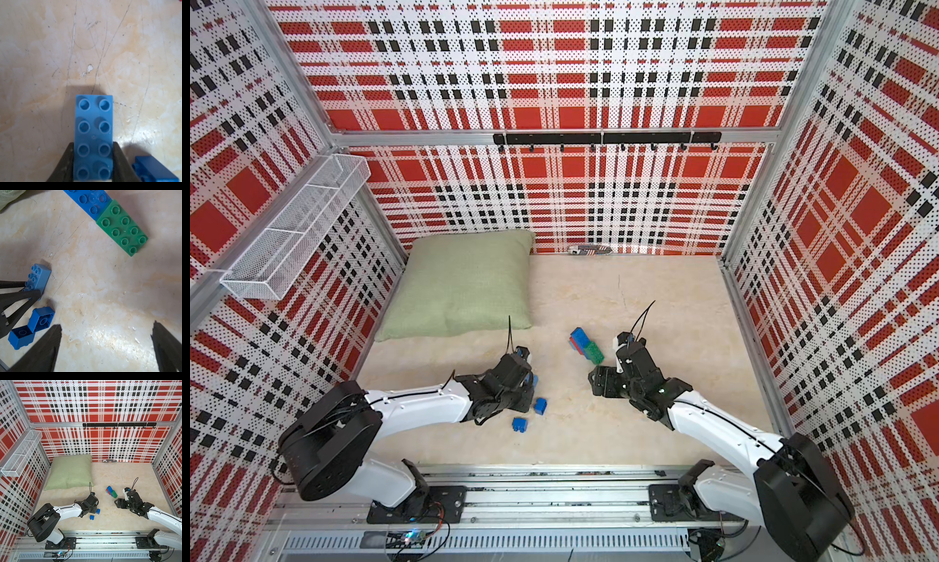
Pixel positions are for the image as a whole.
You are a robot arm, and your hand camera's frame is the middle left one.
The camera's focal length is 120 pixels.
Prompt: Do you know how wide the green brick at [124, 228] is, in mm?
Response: Somewhere near 32 mm.

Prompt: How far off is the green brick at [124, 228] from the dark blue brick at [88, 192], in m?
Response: Just about 0.058 m.

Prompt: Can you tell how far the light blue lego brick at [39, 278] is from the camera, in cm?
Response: Roughly 23.7 cm.

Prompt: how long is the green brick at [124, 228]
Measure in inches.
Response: Roughly 2.6 in.

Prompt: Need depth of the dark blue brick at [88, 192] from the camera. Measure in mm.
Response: It's about 143 mm away.

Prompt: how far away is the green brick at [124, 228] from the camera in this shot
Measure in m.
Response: Depth: 0.149 m.

